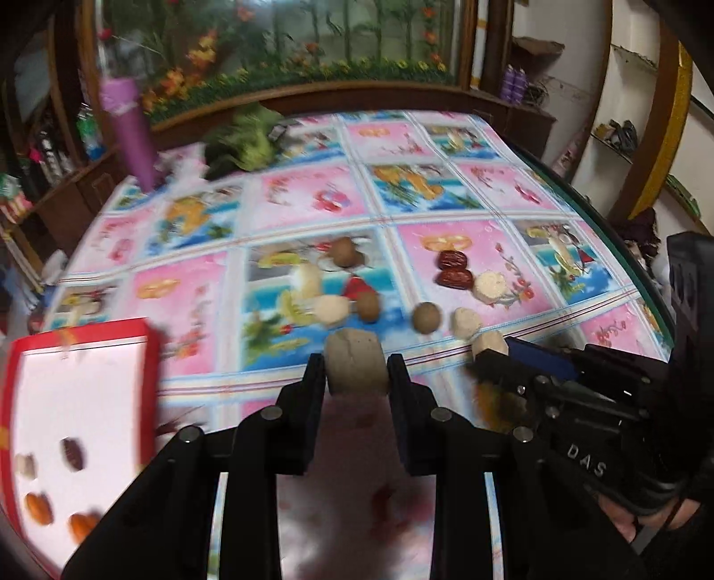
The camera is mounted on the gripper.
Operator: Which one is more in the foreground, the point at (x=333, y=193) or the point at (x=160, y=385)? Use a full sentence.
Robot: Between the point at (x=160, y=385) and the point at (x=333, y=193), the nearer to the camera turns out to be the point at (x=160, y=385).
Operator: What's the difference between how far the point at (x=220, y=208) is and how far the point at (x=228, y=402) is from the camera? Measure in millimetres. Use a full sentence.
Robot: The depth of the point at (x=220, y=208) exceeds that of the point at (x=228, y=402) by 132 mm.
Operator: Depth of the point at (x=402, y=85) from the viewer? Measure in millimetres. Use a full sentence.
Robot: The image puts the point at (x=402, y=85) at a depth of 940 mm.
Operator: How far away from the viewer does the point at (x=284, y=94) sit? Measure in millimetres. Use a full sentence.
Robot: Seen from the camera, the point at (x=284, y=94) lies at a depth of 872 mm.
Operator: Tell me the distance between the camera and the point at (x=220, y=245). Measure in millimetres. Use a full sentence.
Robot: The point at (x=220, y=245) lies at roughly 245 mm from the camera.
Operator: Can you measure the point at (x=220, y=208) to the point at (x=284, y=94)? Measure in millimetres. Use a full sentence.
Robot: The distance separating the point at (x=220, y=208) and the point at (x=284, y=94) is roughly 928 mm.
